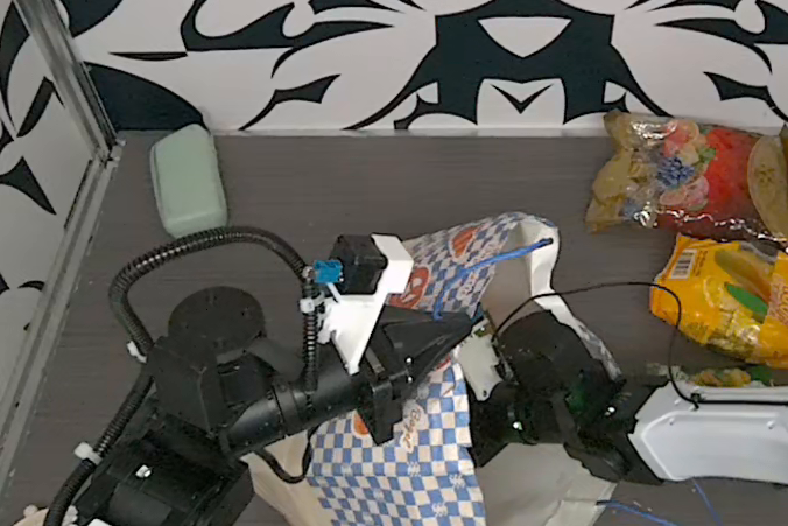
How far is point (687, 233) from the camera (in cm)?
107.5
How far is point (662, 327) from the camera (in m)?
1.011
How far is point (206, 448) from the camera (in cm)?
55.6
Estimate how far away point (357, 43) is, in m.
1.170
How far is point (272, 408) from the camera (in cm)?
58.7
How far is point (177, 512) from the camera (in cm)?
52.2
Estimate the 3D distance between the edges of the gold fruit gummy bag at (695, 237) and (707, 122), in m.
0.168
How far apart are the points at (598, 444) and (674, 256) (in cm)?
40.0
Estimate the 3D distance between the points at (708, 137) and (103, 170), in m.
0.838
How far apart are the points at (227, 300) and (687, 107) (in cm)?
84.9
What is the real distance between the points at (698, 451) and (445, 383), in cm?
19.1
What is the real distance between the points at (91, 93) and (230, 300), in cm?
79.7
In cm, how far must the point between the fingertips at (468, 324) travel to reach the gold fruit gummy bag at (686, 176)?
53.0
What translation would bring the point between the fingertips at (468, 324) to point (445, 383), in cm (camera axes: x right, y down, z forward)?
-1.7, 4.3, -0.8
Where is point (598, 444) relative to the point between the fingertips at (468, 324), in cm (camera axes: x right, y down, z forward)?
10.3, 9.8, 2.6
